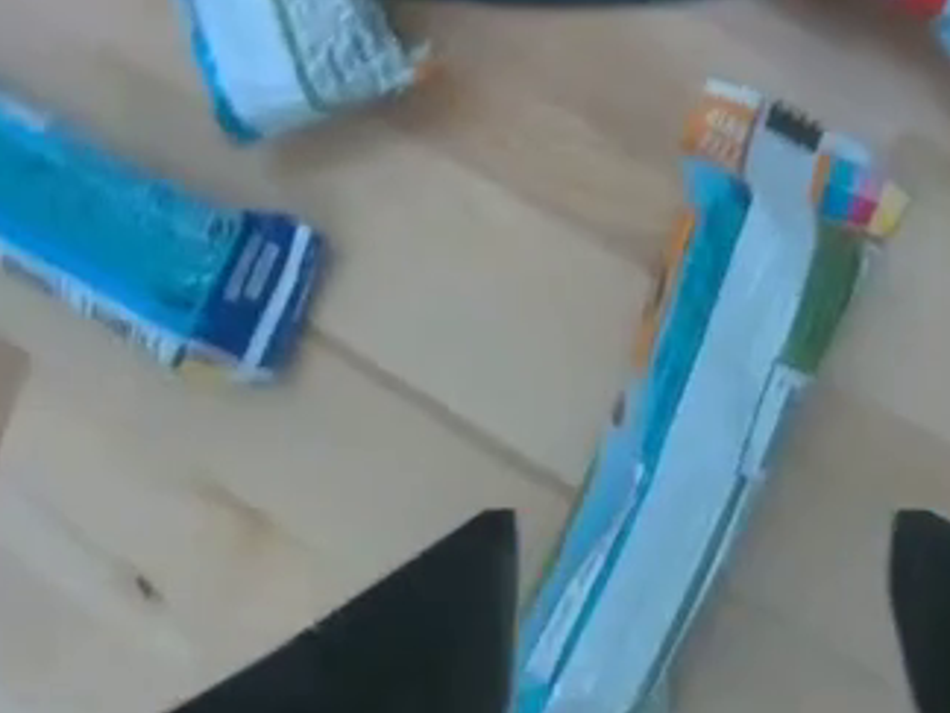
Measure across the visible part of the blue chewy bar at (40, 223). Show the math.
Real size ≈ 3.0 cm
Edge pixels: (15, 272), (84, 139)
Size in pixels = √((84 − 15)² + (272 − 139)²) = 150 px
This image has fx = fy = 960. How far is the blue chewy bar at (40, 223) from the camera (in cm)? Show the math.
Distance = focal length × real size ÷ size in pixels = 960 × 3.0 ÷ 150 = 19.2 cm
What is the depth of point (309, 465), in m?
0.202
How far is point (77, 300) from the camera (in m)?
0.189
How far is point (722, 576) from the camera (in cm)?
18.2
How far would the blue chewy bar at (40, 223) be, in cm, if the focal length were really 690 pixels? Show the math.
Distance = focal length × real size ÷ size in pixels = 690 × 3.0 ÷ 150 = 13.8 cm
